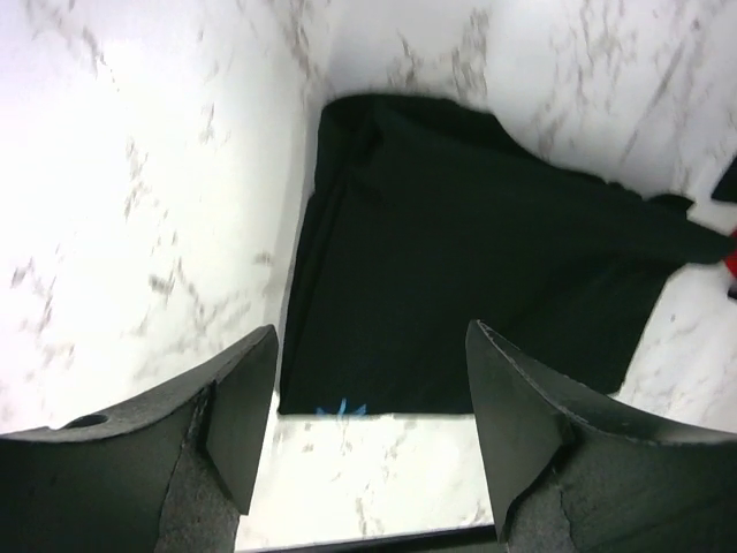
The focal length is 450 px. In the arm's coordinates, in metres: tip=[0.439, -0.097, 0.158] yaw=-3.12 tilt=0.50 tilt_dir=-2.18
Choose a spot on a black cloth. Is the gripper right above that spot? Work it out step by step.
Black cloth: pixel (439, 227)
Going straight down, the gripper lands at: (296, 203)
Error right in the picture ≈ 0.087 m
Error up in the picture ≈ -0.020 m
Picture right, in the arm's axes = (cos(yaw), sin(yaw)) = (cos(-3.12), sin(-3.12)) = (-1.000, -0.022)
Picture up, in the arm's axes = (-sin(yaw), cos(yaw)) = (0.022, -1.000)
Move = error right × picture right + error up × picture up = 0.087 × (-1.000, -0.022) + (-0.020) × (0.022, -1.000) = (-0.087, 0.018) m
Goal = tip + move = (0.439, -0.097) + (-0.087, 0.018) = (0.352, -0.079) m
Length of the move = √((-0.087)² + 0.018²) = 0.089 m
Lined up (within 0.02 m)? 0.089 ≥ 0.02, so no
